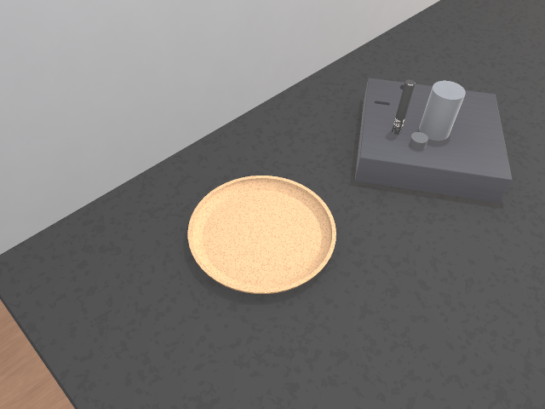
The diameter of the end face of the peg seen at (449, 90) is 3cm.
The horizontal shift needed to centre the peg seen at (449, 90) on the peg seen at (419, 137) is 3cm.
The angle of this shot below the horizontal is 49°.
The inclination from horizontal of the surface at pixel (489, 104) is 0°.
